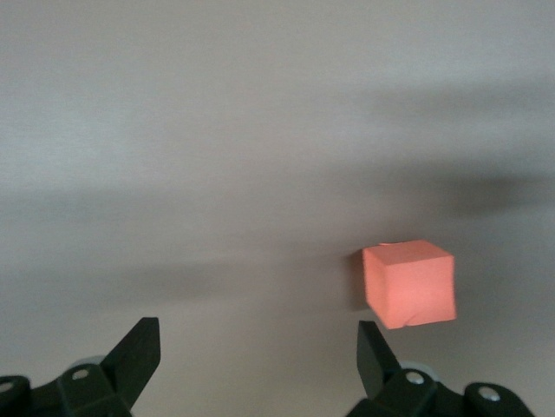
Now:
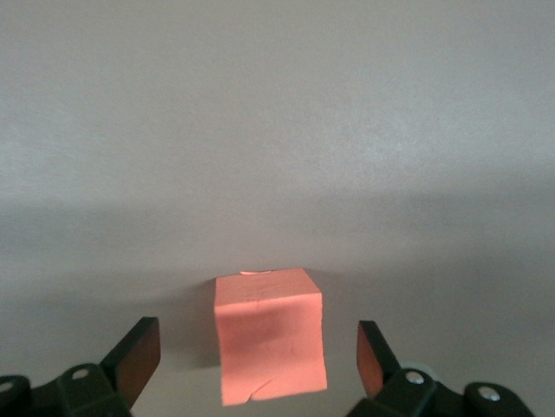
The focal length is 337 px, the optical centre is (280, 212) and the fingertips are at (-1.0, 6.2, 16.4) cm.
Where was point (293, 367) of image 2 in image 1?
[433, 305]
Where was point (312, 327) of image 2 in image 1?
[445, 279]
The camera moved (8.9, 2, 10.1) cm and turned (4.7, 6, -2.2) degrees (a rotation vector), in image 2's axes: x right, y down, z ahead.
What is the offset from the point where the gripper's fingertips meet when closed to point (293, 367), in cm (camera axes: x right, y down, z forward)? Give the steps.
Match in image 1: (433, 305)
Lens distortion: small
Corrected for the turn = (433, 305) rotated by (-4.7, -6, 2.2) degrees = (392, 336)
Shift in x = 392 − 293 = 99 px
Pixels from centre = 392 − 280 = 112 px
Depth = (focal length × move right − pixels from centre × move ahead) / shift = (337 × 8.9 − 112 × 10.1) / 99 = (2999.3 − 1131.2) / 99 = 1868.1 / 99 = 18.9 cm
Right of the camera = (x − centre x) × depth / focal length = (293 − 280) × 18.9 / 337 = 0.7 cm
Down from the camera = (y − centre y) × depth / focal length = (367 − 212) × 18.9 / 337 = 8.7 cm
Offset = (right, down, depth) − fingertips = (0.7, 8.7, 18.9) − (-1.0, 6.2, 16.4) = (1.7, 2.5, 2.5) cm
Between the fingers? no
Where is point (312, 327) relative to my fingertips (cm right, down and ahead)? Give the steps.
Match in image 1: (445, 279)
Lens distortion: small
Corrected for the turn = (445, 279) rotated by (-4.7, -6, 2.2) degrees = (403, 310)
Shift in x = 403 − 312 = 91 px
Pixels from centre = 403 − 280 = 123 px
Depth = (focal length × move right − pixels from centre × move ahead) / shift = (337 × 8.9 − 123 × 10.1) / 91 = (2999.3 − 1242.3) / 91 = 1757 / 91 = 19.3 cm
Right of the camera = (x − centre x) × depth / focal length = (312 − 280) × 19.3 / 337 = 1.8 cm
Down from the camera = (y − centre y) × depth / focal length = (327 − 212) × 19.3 / 337 = 6.6 cm
Offset = (right, down, depth) − fingertips = (1.8, 6.6, 19.3) − (-1.0, 6.2, 16.4) = (2.8, 0.4, 2.9) cm
Between the fingers? no
